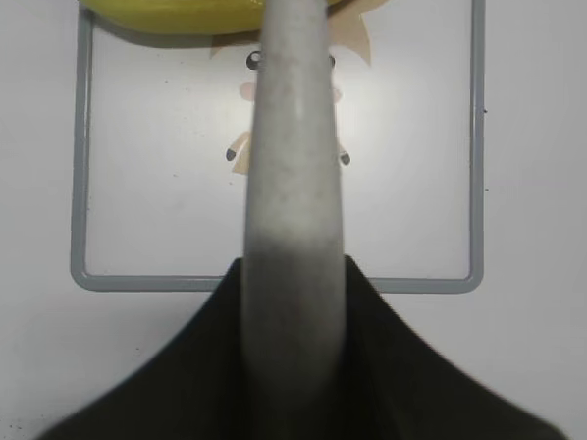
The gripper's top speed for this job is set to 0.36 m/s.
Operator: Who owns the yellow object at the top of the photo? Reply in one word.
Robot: Unknown
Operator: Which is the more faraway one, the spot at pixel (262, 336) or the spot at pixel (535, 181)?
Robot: spot at pixel (535, 181)
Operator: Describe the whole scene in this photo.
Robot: A white board or tray with a grey border and a cartoon animal design lies on a pale surface. A yellow, curved object that looks like a banana sits at its top edge. A blurry, pale, elongated shape runs down the middle of the view, with dark parts at the bottom.
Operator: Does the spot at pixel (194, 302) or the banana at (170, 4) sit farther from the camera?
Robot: spot at pixel (194, 302)
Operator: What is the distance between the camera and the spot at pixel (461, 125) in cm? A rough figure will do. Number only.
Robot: 26
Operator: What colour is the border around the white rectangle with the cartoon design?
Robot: Grey
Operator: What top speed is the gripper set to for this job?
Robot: The gripper's top speed is set to 0.36 m/s.
